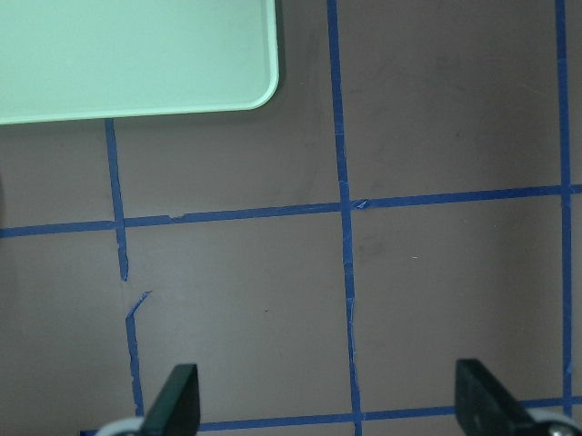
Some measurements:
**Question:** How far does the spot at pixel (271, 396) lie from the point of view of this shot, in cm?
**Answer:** about 47.6 centimeters

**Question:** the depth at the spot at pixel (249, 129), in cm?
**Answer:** about 44.6 centimeters

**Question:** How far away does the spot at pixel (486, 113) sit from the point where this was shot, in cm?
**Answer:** about 44.4 centimeters

